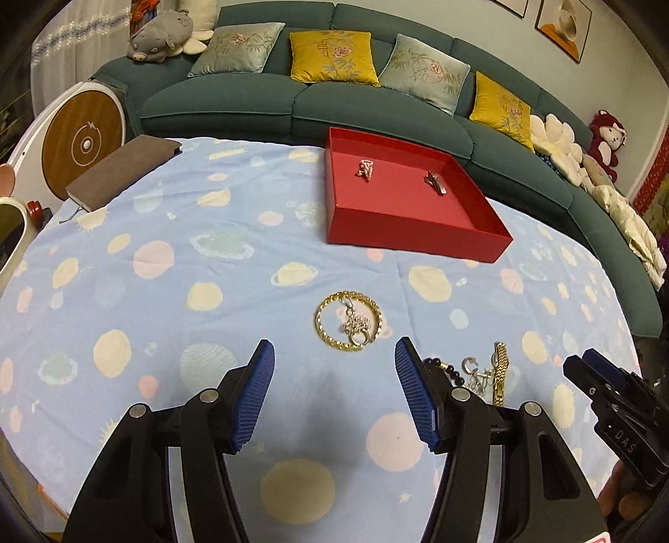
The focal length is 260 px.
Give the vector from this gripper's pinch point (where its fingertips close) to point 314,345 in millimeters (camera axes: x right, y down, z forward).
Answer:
(-18, 18, 77)

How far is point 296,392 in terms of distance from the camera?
0.181m

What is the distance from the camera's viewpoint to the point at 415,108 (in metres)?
0.855

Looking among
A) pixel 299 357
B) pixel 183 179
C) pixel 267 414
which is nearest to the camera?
pixel 267 414

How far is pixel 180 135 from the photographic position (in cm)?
82.8

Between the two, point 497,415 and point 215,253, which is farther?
point 215,253

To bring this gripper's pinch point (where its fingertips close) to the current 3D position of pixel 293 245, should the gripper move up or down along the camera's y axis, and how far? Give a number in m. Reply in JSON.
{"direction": "up", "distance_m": 0.072}

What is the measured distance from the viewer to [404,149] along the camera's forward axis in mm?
414

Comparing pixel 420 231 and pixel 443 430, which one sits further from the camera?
pixel 420 231

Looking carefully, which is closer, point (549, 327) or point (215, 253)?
point (215, 253)

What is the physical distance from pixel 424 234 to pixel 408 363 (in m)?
0.201

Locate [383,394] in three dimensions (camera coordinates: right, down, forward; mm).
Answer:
(38, 91, 190)

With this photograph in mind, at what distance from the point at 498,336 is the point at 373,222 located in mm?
189

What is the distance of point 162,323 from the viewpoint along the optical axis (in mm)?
187

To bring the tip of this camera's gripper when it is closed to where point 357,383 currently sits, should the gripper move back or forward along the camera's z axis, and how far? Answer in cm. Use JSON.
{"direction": "forward", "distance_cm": 6.3}

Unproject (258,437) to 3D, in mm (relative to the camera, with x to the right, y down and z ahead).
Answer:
(-55, 111, 154)

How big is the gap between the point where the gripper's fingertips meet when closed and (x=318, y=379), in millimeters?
74

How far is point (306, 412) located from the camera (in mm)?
172

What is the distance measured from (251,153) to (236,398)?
40.3 cm

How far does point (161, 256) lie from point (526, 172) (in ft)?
4.188

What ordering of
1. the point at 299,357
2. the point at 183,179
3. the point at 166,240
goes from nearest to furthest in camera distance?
the point at 299,357 < the point at 166,240 < the point at 183,179

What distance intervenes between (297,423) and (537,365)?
0.897 ft

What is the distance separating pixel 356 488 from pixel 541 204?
133.3 cm

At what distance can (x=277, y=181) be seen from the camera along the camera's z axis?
337 mm

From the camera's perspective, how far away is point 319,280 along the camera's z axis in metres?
0.249

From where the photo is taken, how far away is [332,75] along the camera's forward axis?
90.0 centimetres

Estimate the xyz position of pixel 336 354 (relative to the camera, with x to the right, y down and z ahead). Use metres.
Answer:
(0.001, 0.060, 0.206)
